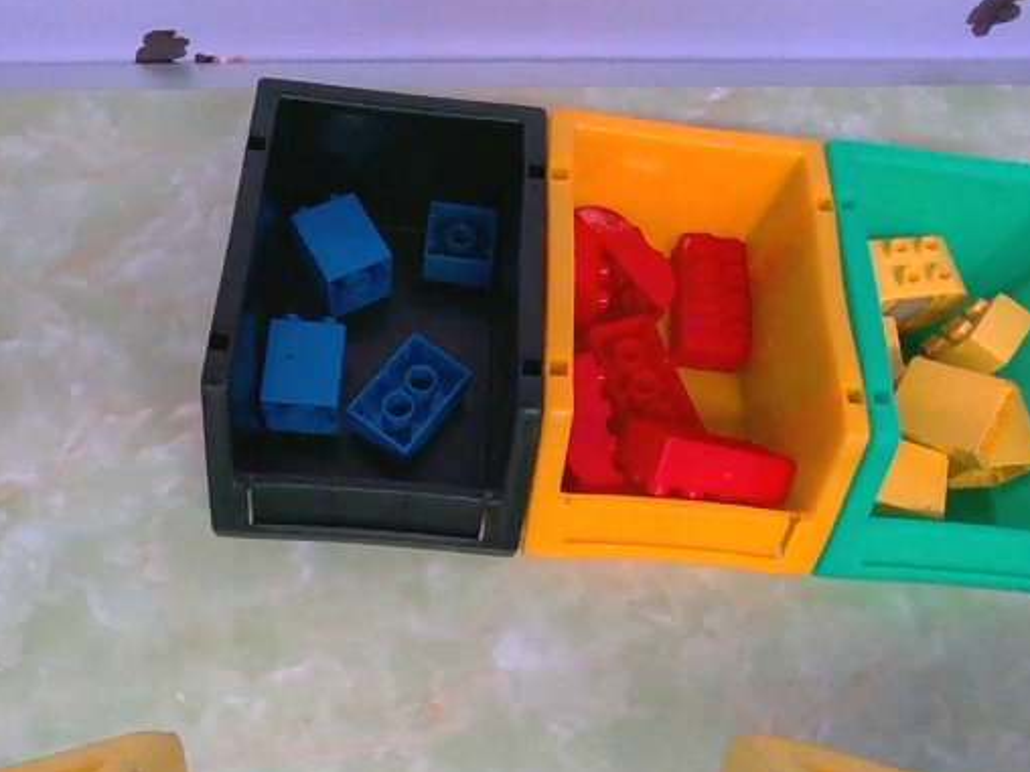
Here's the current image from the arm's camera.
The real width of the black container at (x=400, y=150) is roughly 0.12 metres.
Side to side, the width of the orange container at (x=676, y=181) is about 0.12 metres.
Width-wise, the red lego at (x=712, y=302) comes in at 0.03 metres.
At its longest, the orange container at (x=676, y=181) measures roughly 0.18 metres.
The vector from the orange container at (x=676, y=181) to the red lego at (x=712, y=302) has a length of 0.06 metres.
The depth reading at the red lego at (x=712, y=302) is 0.37 metres.
